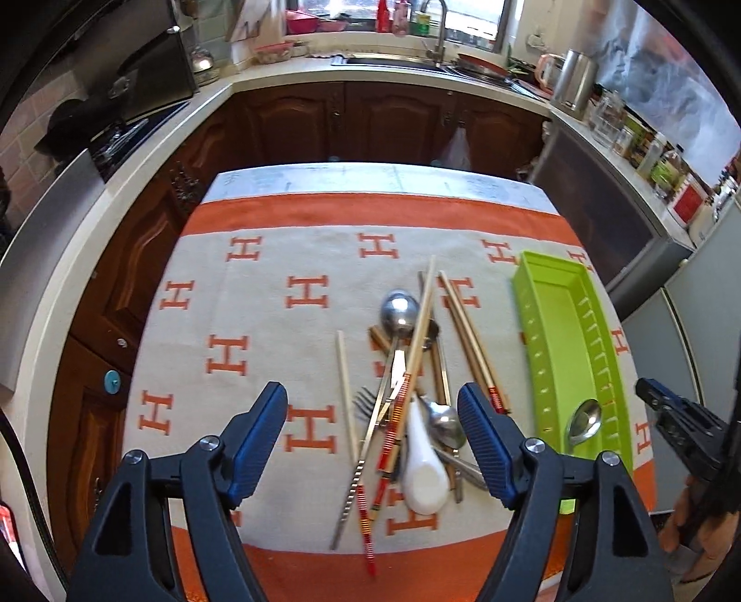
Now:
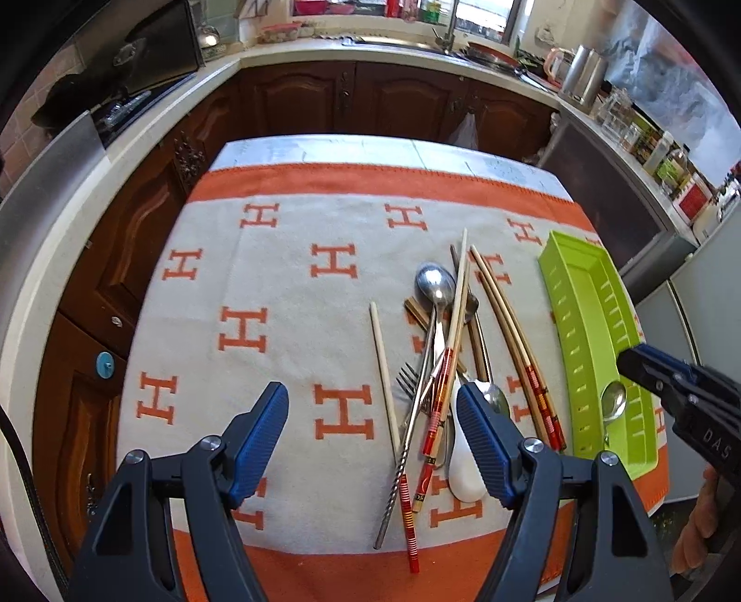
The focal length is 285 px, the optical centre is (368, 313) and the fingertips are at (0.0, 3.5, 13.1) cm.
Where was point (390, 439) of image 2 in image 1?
[350, 454]
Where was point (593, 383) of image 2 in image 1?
[555, 406]
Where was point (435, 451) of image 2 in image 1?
[390, 467]
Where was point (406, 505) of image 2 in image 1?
[363, 513]
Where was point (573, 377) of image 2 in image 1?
[539, 398]
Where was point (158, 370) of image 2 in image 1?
[156, 389]
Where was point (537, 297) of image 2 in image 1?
[507, 318]
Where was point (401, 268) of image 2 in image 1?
[369, 297]
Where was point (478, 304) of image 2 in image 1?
[440, 330]
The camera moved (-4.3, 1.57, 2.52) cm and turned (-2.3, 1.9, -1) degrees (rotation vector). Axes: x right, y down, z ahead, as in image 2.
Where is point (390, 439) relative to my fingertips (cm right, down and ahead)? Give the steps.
In image 1: (350, 454)
Lens distortion: too large to triangulate
Depth ≈ 20.8 cm
Right of the camera ≈ 1.7 cm
Down from the camera ≈ 9.9 cm
From the fingertips = (right, down, depth) − fingertips = (1.7, 9.9, 20.8) − (0.0, 3.5, 13.1) = (1.7, 6.4, 7.7) cm
Between the fingers? no
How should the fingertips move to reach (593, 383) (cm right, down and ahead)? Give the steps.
In image 1: (555, 406)
Lens distortion: too large to triangulate
Depth ≈ 19.9 cm
Right of the camera ≈ 21.0 cm
Down from the camera ≈ 6.5 cm
From the fingertips = (right, down, depth) − fingertips = (21.0, 6.5, 19.9) − (0.0, 3.5, 13.1) = (21.0, 3.0, 6.8) cm
Between the fingers? no
